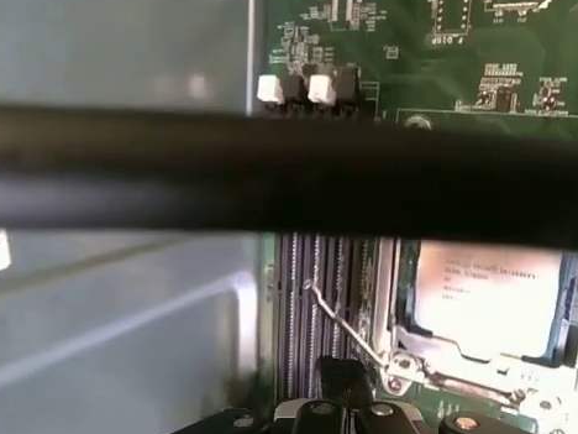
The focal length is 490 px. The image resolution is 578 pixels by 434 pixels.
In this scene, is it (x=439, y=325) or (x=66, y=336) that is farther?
(x=439, y=325)

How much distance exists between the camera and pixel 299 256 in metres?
0.194

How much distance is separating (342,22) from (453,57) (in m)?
0.042

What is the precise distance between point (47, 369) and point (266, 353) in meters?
0.098

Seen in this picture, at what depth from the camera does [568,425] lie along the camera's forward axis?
0.151 metres

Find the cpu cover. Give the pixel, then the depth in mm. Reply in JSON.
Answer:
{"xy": [573, 307], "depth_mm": 143}

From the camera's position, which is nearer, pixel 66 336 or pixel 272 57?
pixel 66 336

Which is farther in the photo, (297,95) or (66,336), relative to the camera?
(297,95)

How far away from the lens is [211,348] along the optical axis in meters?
0.198

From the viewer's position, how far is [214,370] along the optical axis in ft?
0.661

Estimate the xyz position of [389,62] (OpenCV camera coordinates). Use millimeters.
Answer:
(34, -52, 165)

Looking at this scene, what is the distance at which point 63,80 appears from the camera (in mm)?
126

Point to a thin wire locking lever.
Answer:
(341,323)

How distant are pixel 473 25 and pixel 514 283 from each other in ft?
0.264

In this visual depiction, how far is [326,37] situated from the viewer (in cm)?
17.5

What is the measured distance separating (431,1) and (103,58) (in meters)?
0.101

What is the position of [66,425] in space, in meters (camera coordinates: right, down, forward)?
(-0.066, 0.061, 0.143)

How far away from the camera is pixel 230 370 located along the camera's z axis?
211 millimetres

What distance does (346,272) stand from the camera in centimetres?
18.4
